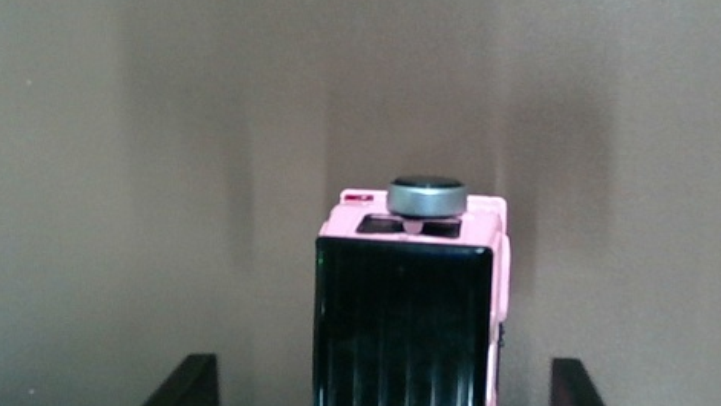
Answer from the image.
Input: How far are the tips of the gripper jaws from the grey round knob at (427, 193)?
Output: Around 0.056m to the grey round knob at (427, 193).
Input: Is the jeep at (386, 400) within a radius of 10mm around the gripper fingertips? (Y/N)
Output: N
